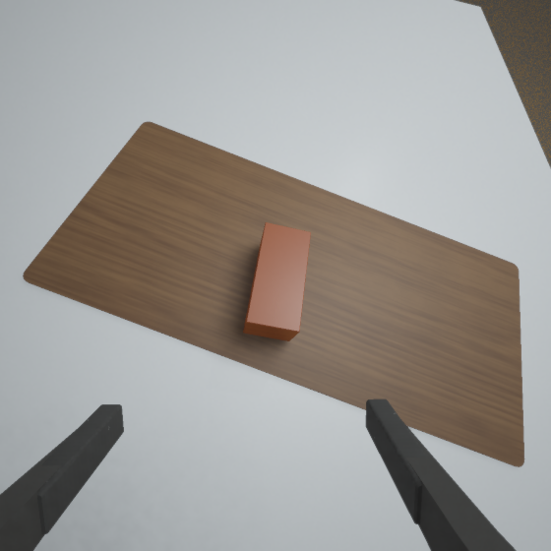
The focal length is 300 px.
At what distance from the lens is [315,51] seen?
53.0 centimetres

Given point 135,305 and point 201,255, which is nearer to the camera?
point 135,305

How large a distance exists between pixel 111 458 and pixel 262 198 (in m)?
0.310

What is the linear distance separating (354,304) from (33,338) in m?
0.325

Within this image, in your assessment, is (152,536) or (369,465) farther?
(369,465)

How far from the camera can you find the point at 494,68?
0.609 metres

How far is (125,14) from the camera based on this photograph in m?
0.484

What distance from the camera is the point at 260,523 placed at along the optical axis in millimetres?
254

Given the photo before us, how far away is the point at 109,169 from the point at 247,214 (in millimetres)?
174

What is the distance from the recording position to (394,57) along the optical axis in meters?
0.564

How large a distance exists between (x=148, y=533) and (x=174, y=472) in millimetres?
44

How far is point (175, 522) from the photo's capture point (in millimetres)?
245

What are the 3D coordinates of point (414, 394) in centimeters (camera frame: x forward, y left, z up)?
(31.8, -14.7, -12.5)

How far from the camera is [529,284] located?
40.5 cm

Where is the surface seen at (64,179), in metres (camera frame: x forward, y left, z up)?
(0.350, 0.246, 0.112)

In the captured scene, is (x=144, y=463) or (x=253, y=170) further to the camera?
(x=253, y=170)

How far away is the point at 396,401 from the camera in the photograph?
1.023ft
